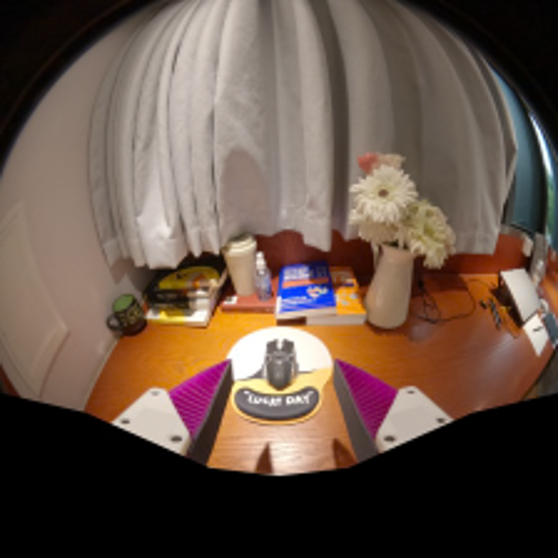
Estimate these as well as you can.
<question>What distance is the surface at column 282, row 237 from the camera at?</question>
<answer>Around 63.6 centimeters</answer>
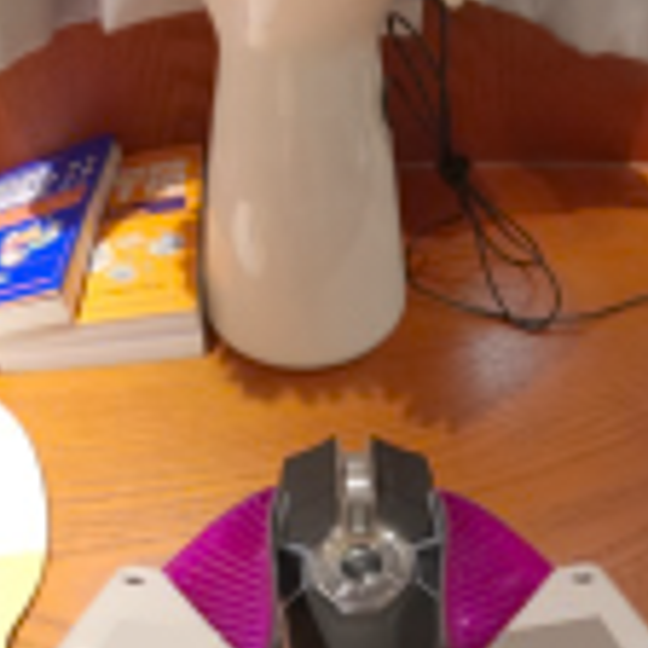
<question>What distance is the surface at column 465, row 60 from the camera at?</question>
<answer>Around 40.7 centimeters</answer>
